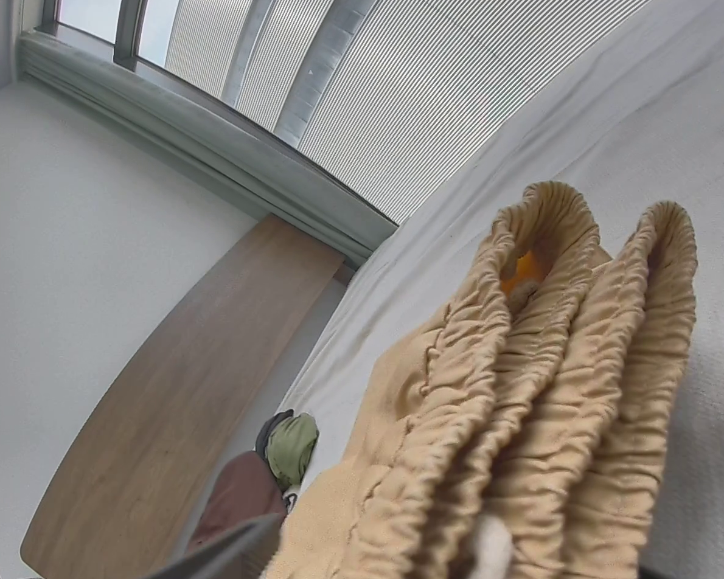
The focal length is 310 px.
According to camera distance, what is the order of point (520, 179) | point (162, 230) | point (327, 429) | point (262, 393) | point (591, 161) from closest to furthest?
1. point (591, 161)
2. point (520, 179)
3. point (327, 429)
4. point (262, 393)
5. point (162, 230)

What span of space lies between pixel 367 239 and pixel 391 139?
394 millimetres

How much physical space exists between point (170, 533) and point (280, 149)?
1340 mm

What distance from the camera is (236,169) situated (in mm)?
1256

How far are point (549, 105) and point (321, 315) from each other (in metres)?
0.968

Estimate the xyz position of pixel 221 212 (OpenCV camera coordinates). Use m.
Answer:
(-0.616, -0.352, 1.365)

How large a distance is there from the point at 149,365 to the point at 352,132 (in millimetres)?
1044

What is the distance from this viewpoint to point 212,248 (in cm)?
124.1

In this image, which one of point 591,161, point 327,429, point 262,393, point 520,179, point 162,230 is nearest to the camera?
point 591,161

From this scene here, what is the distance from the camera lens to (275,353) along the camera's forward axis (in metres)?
1.045

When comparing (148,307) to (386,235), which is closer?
(148,307)

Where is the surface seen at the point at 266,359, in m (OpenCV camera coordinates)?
(-0.321, 0.222, 1.021)

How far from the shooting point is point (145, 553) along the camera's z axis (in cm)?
55.6

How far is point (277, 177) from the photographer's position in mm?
1229

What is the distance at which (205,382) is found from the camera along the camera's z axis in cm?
89.7

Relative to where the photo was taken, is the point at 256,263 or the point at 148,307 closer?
the point at 148,307

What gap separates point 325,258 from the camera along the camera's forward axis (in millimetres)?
1357

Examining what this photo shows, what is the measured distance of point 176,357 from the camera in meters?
0.904

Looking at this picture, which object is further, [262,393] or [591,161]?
[262,393]

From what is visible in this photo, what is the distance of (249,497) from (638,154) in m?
0.576

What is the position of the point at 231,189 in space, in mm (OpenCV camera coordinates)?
(-566, -446, 1346)

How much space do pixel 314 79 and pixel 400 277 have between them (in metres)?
0.936

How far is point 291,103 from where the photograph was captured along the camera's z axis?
1181 millimetres
